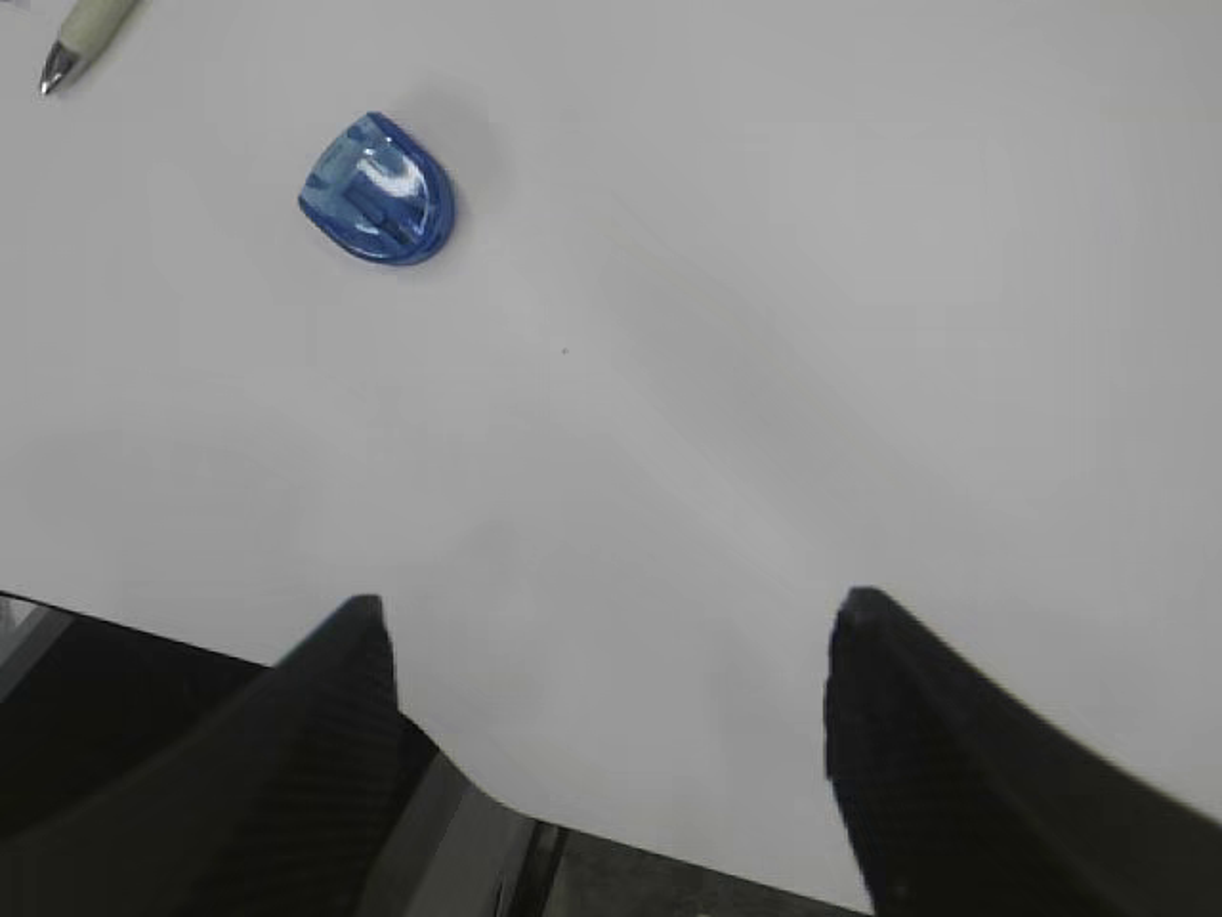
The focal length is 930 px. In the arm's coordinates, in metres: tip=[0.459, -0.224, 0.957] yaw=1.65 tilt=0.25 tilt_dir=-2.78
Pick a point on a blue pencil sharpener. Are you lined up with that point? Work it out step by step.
Blue pencil sharpener: at (379, 195)
Spot straight below the gripper: (633, 402)
Offset right in the image ≈ -0.072 m
Offset up in the image ≈ 0.061 m
Image right, in the arm's axes = (cos(yaw), sin(yaw)) = (cos(1.65), sin(1.65)) = (-0.079, 0.997)
Image up, in the arm's axes = (-sin(yaw), cos(yaw)) = (-0.997, -0.079)
Move = offset right · image right + offset up · image up = -0.072 · (-0.079, 0.997) + 0.061 · (-0.997, -0.079) = (-0.055, -0.077) m
New position = tip + move = (0.459, -0.224) + (-0.055, -0.077) = (0.404, -0.301) m
Distance to move = √((-0.055)² + (-0.077)²) = 0.095 m
Lined up (within 0.02 m)? 0.095 ≥ 0.02, so no
